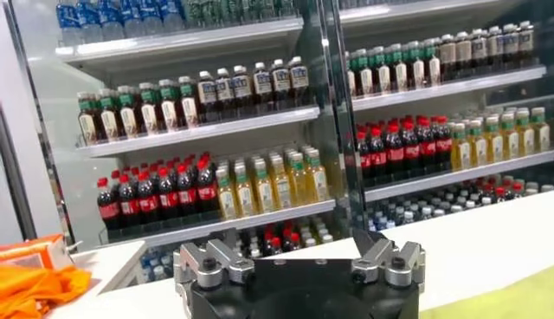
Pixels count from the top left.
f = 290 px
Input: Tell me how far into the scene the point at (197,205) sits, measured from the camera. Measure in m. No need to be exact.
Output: 1.06 metres
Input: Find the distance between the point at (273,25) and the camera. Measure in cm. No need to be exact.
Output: 105 centimetres
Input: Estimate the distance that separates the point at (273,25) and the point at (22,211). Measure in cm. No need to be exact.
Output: 161 centimetres
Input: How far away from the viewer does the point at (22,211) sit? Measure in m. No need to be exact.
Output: 1.49 metres
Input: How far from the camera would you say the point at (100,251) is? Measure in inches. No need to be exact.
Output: 31 inches
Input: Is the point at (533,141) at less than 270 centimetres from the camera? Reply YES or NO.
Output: YES
